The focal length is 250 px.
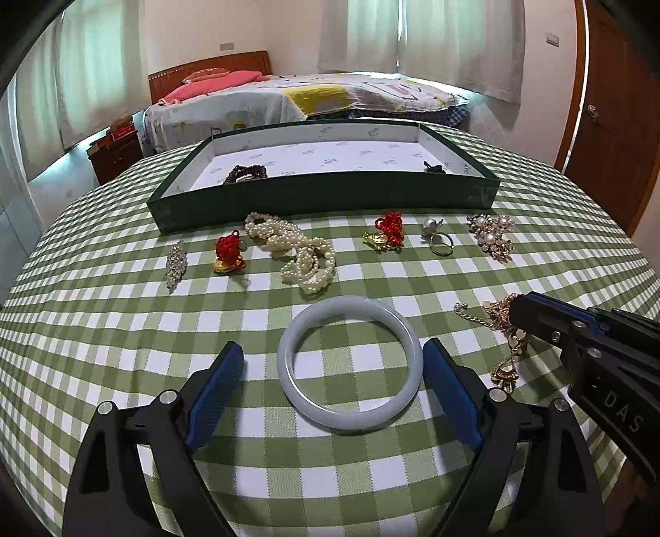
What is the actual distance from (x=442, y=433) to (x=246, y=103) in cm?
81.8

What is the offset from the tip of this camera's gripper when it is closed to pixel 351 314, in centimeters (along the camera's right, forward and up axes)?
(1.0, 0.7, 1.4)

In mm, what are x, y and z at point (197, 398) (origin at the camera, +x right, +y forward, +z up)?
(-47, 71, -42)

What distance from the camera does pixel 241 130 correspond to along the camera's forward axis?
1.042 ft

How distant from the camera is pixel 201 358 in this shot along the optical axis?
0.118 metres

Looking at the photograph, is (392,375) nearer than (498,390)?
No

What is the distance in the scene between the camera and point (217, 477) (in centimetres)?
7.5

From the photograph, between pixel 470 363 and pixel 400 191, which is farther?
pixel 400 191

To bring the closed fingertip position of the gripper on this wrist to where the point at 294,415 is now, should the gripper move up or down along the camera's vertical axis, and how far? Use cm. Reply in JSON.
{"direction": "down", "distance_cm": 2.7}

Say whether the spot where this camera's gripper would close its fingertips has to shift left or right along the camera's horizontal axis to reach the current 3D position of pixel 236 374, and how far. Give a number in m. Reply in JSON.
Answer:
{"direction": "left", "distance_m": 0.044}

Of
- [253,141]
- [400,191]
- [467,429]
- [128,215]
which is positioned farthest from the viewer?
[253,141]

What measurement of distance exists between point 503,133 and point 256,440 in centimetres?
191.7

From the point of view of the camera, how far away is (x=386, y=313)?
131 mm

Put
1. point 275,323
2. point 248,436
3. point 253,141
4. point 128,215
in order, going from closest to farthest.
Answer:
1. point 248,436
2. point 275,323
3. point 128,215
4. point 253,141

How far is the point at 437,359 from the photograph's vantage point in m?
0.099

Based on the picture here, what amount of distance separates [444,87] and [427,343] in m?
1.910

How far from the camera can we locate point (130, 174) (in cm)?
35.2

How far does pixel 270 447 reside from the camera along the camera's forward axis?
8.9 centimetres

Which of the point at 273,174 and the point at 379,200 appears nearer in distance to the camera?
the point at 379,200

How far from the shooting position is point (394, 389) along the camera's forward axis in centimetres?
10.8

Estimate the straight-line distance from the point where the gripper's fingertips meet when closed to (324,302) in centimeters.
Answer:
2.2

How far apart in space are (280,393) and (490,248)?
18.4cm

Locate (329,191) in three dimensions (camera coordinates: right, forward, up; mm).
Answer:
(-3, 193, 67)

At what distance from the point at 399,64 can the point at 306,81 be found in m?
1.108

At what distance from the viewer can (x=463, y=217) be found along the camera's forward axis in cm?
21.0

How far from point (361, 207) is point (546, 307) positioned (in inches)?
6.31

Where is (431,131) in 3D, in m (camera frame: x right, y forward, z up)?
(0.144, 0.309, 0.212)
